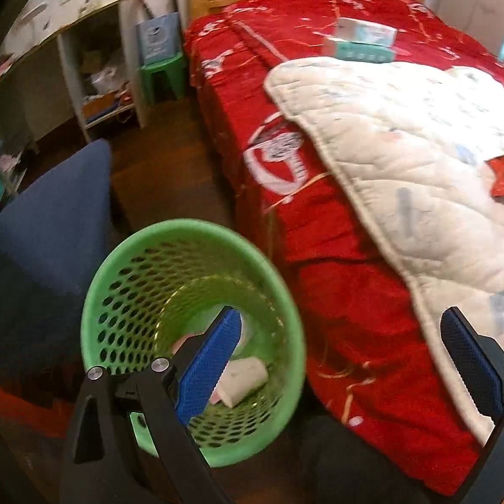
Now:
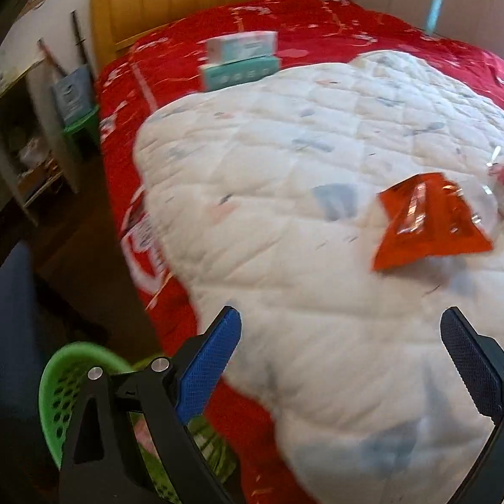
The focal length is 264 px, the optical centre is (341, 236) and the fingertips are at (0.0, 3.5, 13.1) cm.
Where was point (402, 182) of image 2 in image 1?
[503, 155]
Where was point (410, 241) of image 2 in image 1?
out of view
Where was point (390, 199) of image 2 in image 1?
[495, 163]
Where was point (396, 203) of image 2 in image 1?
[500, 166]
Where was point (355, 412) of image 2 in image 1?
[487, 273]
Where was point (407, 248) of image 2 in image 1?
out of view
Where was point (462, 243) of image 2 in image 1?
out of view
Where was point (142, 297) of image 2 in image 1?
[269, 197]
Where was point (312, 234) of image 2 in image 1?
[456, 165]
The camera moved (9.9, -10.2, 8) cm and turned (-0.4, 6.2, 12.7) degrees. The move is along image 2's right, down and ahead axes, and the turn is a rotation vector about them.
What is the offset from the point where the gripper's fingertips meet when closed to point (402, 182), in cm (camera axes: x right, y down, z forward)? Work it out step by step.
In image 1: (503, 155)
Lens distortion: too large to triangulate
Depth by eye ≈ 22.1 cm
Right of the camera ≈ 5.3 cm
Down from the camera ≈ -4.7 cm
From the fingertips = (right, down, depth) - fingertips = (5.3, -4.7, 22.1) - (0.0, 3.5, 13.1) = (5.3, -8.2, 9.0) cm
Would the fingertips close on that exact spot? no
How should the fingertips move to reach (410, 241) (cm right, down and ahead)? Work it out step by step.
In image 1: out of view, so can't triangulate
Depth by eye ≈ 18.3 cm
Right of the camera ≈ 5.0 cm
Down from the camera ≈ 0.3 cm
From the fingertips = (right, down, depth) - fingertips = (5.0, 0.3, 18.3) - (0.0, 3.5, 13.1) = (5.0, -3.2, 5.2) cm
Would the fingertips close on that exact spot? no
